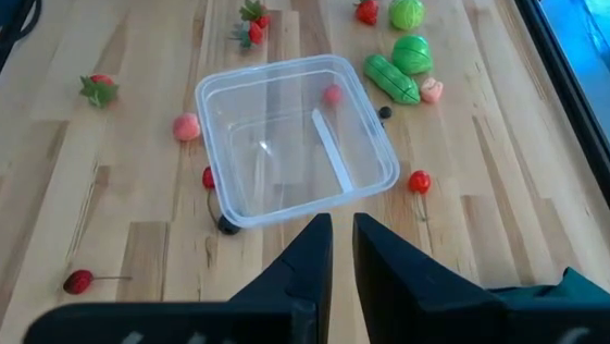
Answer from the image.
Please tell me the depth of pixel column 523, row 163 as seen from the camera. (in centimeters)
43.0 centimeters.
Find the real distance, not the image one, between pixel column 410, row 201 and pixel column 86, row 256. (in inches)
13.2 inches.
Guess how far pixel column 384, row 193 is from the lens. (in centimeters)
39.5 centimeters.
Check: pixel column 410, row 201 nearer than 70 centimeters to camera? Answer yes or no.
Yes.
